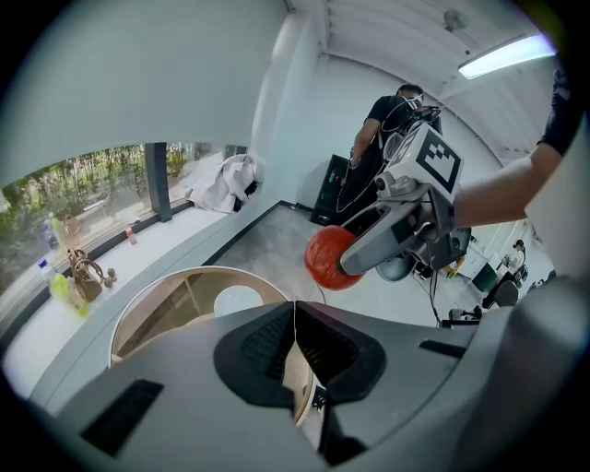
Operator: the spot at pixel column 363, row 240 further than 0.3 feet from cam
A: Yes
B: No
Robot: A
Operator: Does the gap between the lens and the spot at pixel column 289, row 185 exceed 14 feet?
A: Yes
B: No
Robot: B
Operator: What's the depth to the spot at pixel column 323, row 149?
A: 14.9 feet
B: 3.7 feet
C: 7.5 feet
D: 29.8 feet
Robot: C
